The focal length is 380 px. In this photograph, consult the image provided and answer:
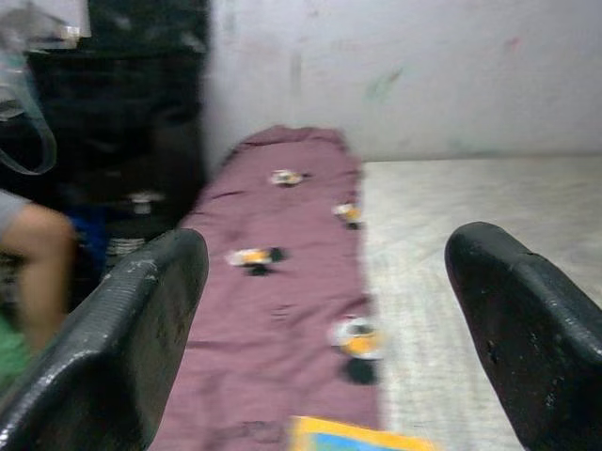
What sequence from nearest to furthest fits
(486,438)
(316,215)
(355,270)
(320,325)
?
(486,438) → (320,325) → (355,270) → (316,215)

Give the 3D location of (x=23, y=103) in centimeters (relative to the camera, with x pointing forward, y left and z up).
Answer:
(110.4, 81.3, 35.2)

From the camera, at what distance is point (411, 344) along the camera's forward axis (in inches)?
23.87

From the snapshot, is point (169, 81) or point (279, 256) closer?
point (279, 256)

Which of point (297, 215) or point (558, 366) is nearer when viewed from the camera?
point (558, 366)

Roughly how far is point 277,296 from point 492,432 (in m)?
0.388

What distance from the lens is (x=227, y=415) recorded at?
0.460 meters

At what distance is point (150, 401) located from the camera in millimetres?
70

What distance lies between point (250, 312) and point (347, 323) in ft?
0.566

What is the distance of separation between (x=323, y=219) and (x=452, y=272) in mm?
865

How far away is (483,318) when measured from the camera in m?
0.084

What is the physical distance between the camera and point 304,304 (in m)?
0.673

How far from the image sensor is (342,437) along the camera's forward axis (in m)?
0.437

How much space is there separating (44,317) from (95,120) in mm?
542

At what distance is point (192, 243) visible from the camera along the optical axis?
0.091 meters

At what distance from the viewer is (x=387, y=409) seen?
507 mm

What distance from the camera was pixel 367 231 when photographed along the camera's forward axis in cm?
94.8

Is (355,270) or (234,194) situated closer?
(355,270)

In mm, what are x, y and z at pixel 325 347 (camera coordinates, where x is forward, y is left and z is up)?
(580, -33, -185)

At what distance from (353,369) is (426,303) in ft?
0.721

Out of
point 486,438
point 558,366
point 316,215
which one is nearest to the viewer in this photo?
point 558,366

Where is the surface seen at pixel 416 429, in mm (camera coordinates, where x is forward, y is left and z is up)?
(479, -141, -258)

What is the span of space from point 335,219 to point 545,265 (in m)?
0.892
